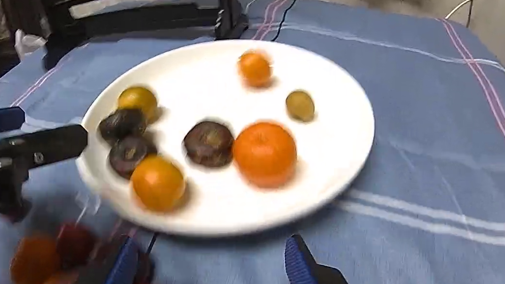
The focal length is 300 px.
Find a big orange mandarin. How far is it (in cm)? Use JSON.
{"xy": [265, 148], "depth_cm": 19.2}
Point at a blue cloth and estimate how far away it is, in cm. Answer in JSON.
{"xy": [458, 214], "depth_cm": 16.8}
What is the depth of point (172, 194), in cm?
18.9
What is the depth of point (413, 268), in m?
0.152
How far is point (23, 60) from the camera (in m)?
0.526
